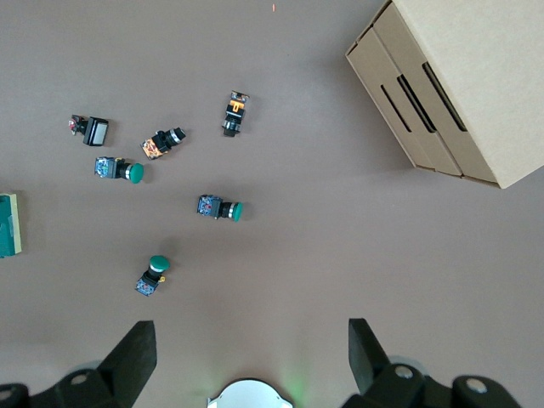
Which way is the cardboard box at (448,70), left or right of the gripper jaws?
right

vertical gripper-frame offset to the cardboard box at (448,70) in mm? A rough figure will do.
up 179mm

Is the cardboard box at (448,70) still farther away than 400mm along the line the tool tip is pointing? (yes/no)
no

